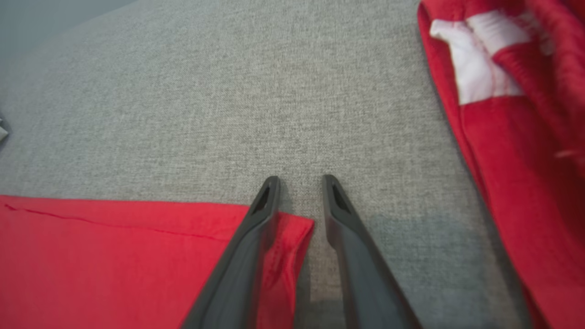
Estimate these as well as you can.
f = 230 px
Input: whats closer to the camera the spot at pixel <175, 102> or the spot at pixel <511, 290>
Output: the spot at pixel <511, 290>
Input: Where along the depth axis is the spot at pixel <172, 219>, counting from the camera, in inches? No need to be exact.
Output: ~4 in
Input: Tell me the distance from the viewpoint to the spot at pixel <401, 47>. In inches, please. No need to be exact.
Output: ~4 in
